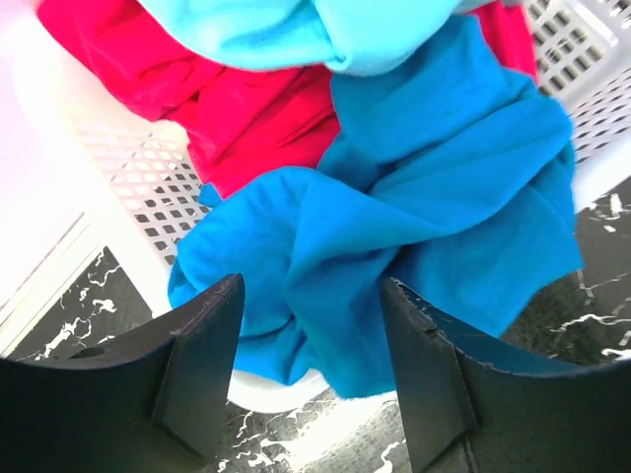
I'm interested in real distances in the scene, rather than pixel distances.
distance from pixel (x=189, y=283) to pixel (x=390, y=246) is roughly 110 millimetres
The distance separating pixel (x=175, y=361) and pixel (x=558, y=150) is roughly 169 millimetres.
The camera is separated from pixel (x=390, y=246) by 156 millimetres.
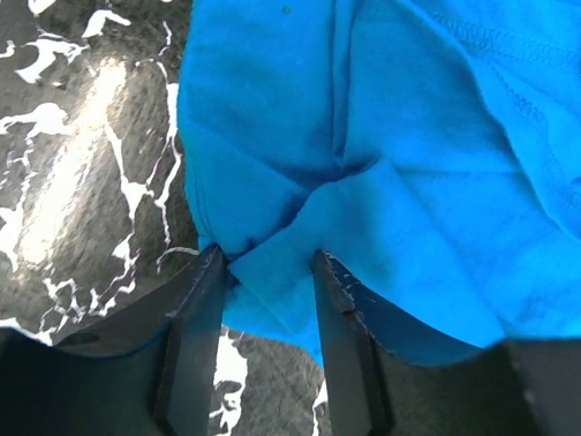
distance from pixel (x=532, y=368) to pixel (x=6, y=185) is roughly 151 millimetres
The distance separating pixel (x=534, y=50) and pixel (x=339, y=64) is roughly 63 millimetres.
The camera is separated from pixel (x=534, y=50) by 142 millimetres.
